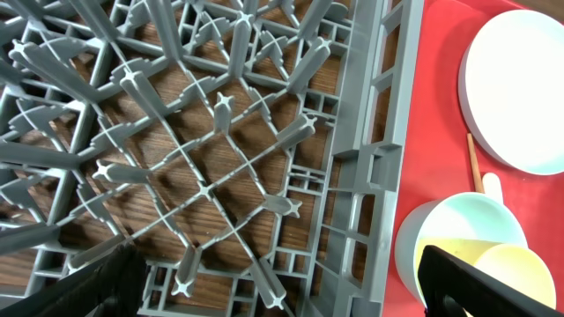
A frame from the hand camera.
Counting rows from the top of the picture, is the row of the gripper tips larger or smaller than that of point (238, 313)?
smaller
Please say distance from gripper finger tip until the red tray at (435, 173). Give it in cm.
approximately 25.7cm
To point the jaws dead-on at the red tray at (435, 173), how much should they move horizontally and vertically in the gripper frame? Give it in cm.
15.9cm to the right; 7.0cm down
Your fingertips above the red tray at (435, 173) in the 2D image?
no
